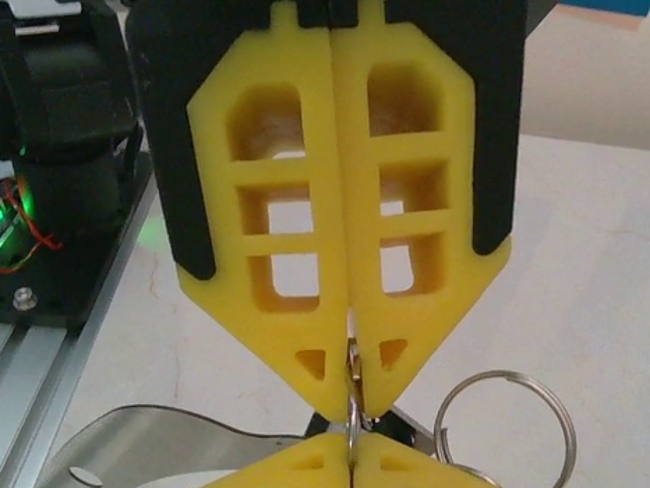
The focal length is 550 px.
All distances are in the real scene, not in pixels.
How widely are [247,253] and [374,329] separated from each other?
2.3cm

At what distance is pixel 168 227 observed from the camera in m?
0.08

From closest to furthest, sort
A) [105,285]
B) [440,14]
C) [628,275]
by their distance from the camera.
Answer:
[440,14], [105,285], [628,275]

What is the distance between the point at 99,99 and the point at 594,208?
1.438 feet

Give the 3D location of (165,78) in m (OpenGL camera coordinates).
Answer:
(-0.021, 0.022, -0.075)

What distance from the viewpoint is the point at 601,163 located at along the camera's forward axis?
1.956 ft

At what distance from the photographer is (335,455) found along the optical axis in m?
0.08

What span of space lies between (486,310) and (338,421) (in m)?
0.32

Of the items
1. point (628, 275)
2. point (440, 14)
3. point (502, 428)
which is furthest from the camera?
point (628, 275)

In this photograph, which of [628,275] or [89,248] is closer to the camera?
[89,248]

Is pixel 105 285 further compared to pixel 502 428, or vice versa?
pixel 105 285

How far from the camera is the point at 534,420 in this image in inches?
12.47

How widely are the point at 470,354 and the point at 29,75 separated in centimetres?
30.2

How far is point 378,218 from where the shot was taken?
8.2cm

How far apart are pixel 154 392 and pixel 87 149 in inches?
6.08

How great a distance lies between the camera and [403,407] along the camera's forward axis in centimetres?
31.4

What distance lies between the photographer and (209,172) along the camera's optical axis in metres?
0.08

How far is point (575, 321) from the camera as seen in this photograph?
0.39m

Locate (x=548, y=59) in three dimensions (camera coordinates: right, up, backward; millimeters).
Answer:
(264, 218, -642)

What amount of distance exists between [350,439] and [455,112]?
0.05 meters

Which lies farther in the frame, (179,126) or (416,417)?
(416,417)

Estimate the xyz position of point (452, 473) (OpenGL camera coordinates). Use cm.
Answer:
(1.8, -3.2, -7.5)

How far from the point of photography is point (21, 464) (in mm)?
263
